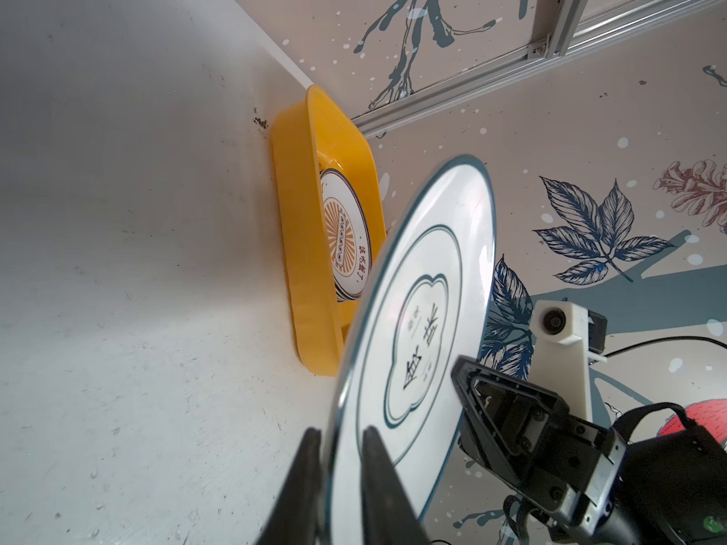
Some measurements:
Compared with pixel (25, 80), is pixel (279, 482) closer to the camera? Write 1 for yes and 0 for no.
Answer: 0
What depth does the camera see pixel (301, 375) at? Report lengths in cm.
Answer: The depth of pixel (301, 375) is 37.6 centimeters.
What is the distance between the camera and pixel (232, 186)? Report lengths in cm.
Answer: The distance between the camera and pixel (232, 186) comes out to 31.0 centimeters.
